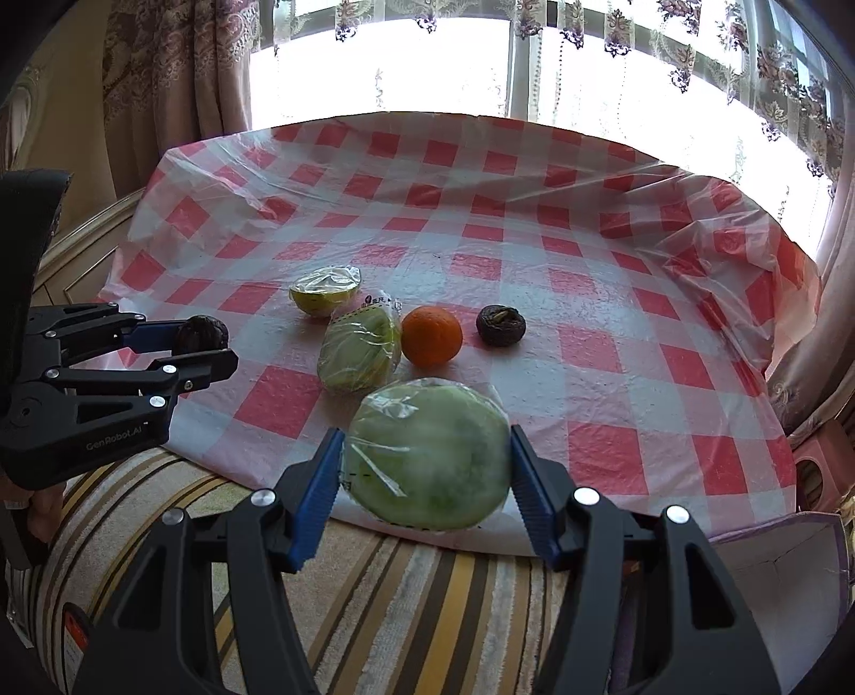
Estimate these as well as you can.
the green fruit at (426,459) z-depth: 10.6 centimetres
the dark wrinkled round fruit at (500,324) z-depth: 25.1 centimetres
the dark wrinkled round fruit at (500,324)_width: 4.0 centimetres
